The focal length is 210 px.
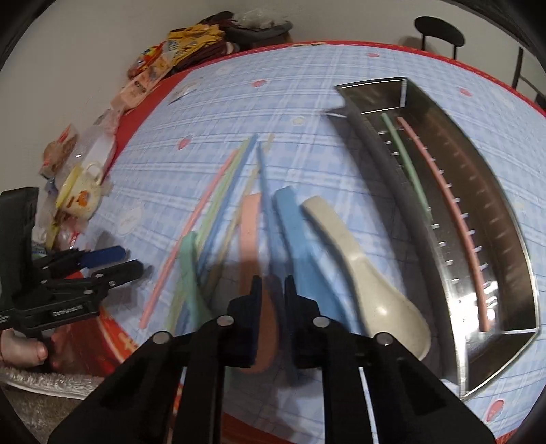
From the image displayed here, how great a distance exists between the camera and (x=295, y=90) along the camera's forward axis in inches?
10.10

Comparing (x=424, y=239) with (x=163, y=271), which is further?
(x=163, y=271)

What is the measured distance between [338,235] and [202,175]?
0.569 ft

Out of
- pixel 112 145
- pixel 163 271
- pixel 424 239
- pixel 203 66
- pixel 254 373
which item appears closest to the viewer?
pixel 424 239

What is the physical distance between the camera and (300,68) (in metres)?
0.28

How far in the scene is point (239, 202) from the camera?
200 millimetres

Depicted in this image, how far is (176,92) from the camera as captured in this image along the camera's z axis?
0.42m

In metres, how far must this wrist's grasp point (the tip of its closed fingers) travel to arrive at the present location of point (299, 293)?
0.02

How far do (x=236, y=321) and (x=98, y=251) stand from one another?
205 mm

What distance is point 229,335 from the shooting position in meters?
0.07

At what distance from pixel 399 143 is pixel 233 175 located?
6.90 inches

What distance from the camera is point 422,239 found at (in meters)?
0.11

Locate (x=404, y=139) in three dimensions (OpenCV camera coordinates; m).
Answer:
(0.136, -0.090, 0.171)

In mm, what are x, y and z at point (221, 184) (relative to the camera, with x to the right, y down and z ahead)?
(-53, -45, 217)

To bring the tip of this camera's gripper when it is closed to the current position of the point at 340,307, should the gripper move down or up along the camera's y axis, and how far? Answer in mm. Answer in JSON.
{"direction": "down", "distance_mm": 19}

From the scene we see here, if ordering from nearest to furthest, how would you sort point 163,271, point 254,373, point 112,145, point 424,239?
point 424,239
point 254,373
point 163,271
point 112,145

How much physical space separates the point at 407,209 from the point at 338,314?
9.0 centimetres

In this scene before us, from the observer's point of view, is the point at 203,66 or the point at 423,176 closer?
the point at 423,176

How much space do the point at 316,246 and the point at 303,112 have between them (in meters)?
0.17

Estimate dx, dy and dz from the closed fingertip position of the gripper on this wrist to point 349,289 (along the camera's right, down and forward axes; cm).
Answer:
(5.5, 0.8, 0.9)

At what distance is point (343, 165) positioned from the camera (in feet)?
0.59

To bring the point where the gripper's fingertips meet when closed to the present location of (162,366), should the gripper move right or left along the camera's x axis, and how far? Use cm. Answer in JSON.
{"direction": "left", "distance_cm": 3.7}

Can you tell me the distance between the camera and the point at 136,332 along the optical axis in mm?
177

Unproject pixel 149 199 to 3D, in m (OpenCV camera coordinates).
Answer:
(-0.168, -0.037, 0.253)

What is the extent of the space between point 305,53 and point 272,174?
12.79 inches

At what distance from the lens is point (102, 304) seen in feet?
0.69

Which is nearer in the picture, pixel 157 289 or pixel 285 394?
pixel 285 394
